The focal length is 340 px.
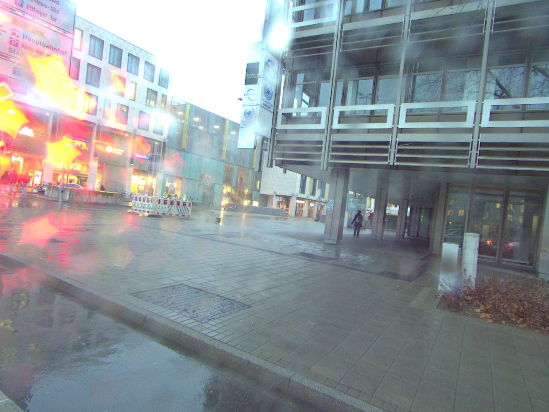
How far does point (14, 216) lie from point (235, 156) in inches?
2409

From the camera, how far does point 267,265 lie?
26.2 feet

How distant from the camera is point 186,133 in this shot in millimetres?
61264

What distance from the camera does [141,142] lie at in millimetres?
55036

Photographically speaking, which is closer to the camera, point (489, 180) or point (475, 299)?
point (475, 299)

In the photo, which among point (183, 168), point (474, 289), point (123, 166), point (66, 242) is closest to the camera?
point (474, 289)

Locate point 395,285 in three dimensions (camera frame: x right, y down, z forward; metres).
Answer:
(2.68, 1.69, 7.33)

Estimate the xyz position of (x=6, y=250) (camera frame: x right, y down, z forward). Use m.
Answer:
(-5.29, 0.85, 6.98)

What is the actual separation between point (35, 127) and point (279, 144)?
4208 cm

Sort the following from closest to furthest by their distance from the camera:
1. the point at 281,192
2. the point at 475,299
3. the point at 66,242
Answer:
the point at 475,299 < the point at 66,242 < the point at 281,192

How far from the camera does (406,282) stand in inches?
308

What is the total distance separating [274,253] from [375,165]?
18.2 feet

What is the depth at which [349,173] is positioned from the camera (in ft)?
46.8

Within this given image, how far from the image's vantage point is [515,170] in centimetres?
991

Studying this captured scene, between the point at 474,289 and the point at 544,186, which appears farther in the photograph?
the point at 544,186

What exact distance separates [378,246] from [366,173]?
3.30 meters

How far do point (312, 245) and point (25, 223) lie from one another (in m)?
9.63

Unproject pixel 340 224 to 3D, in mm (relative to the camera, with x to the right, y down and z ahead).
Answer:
(2790, 720, 14008)

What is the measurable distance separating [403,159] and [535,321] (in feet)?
25.6

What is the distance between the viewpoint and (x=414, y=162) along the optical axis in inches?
478

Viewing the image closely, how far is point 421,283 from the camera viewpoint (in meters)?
7.94

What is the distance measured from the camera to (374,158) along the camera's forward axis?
42.3ft
